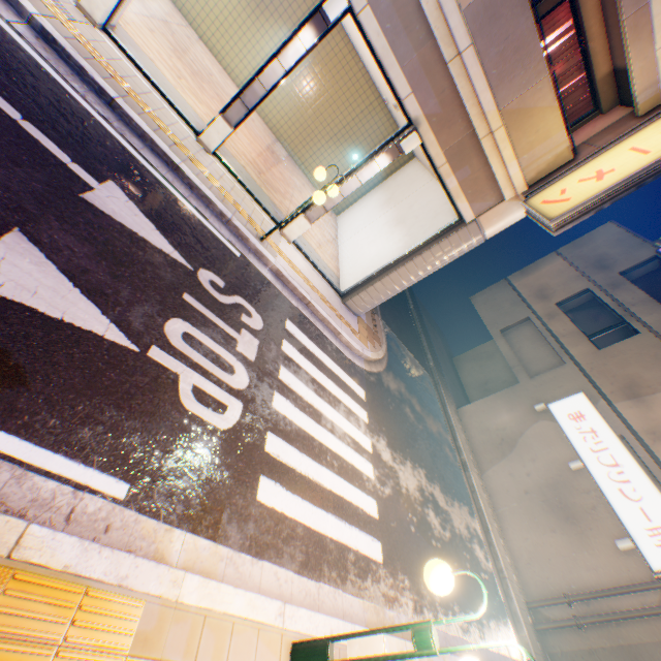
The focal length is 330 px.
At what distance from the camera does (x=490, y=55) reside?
6.71 metres

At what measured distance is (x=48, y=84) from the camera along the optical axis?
200 inches

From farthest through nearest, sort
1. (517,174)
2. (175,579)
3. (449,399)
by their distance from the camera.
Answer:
(449,399), (517,174), (175,579)

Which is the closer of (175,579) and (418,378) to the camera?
(175,579)

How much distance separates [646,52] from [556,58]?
189 centimetres

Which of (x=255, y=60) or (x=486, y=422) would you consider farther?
(x=486, y=422)

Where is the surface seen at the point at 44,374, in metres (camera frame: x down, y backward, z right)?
(0.42, -3.15, -2.72)

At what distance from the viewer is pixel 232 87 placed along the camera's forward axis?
1278 centimetres

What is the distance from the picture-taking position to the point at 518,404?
15.4 meters

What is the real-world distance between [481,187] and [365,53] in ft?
19.2

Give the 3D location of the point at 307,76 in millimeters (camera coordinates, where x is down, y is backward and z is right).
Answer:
(-9985, -13016, -915)

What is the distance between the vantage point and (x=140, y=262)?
4.82 metres

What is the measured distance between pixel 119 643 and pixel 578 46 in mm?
12852

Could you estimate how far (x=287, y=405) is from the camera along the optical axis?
6008 millimetres

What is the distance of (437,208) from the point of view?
10578 mm

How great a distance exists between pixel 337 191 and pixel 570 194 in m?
5.08

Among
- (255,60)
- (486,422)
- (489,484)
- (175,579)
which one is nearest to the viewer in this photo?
(175,579)

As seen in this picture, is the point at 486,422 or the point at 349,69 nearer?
the point at 349,69

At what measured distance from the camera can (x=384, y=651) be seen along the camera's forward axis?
121 inches

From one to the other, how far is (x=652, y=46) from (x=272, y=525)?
36.9 ft

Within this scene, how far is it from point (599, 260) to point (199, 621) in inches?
874

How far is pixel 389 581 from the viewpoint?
19.4 ft

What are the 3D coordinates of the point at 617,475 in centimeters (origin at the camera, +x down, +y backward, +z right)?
(505, -1151, 998)
